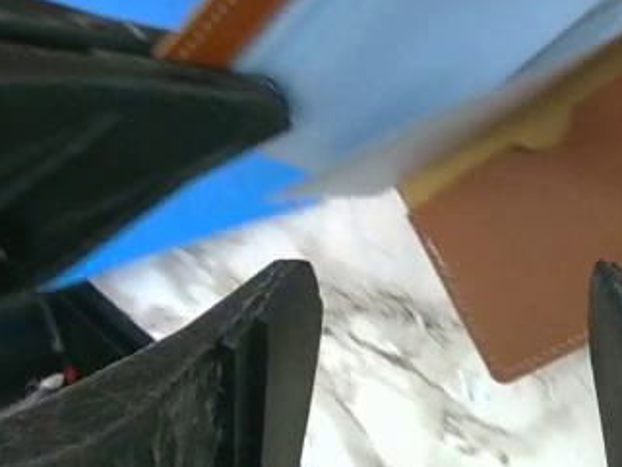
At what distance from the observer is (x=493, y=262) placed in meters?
0.242

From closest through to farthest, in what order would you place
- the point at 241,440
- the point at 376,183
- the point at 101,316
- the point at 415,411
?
the point at 241,440, the point at 376,183, the point at 415,411, the point at 101,316

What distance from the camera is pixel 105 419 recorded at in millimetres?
86

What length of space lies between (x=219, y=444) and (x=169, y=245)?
29.7 centimetres

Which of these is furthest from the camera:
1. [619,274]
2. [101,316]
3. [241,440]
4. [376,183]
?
[101,316]

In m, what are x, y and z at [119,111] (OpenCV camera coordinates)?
(-0.040, -0.027, 0.191)

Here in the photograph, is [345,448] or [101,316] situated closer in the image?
[345,448]

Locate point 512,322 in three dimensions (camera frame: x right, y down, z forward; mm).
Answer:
(59, 26, 242)

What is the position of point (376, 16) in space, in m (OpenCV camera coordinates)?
(0.015, -0.047, 0.182)

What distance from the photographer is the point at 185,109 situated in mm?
192

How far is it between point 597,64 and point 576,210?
0.040 metres

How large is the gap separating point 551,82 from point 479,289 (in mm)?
69

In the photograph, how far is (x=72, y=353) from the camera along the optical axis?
1.634 feet

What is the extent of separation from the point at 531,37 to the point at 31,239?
0.408 feet

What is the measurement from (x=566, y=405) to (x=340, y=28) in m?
0.140

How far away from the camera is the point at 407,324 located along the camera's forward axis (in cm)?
30.0

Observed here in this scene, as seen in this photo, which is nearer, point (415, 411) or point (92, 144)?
point (92, 144)

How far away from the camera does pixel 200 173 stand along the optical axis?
208 mm

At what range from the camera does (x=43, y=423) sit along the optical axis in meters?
0.087

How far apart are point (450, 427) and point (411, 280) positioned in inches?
2.10

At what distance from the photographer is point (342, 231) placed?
1.038ft

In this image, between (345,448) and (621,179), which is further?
(345,448)

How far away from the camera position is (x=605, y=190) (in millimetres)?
213
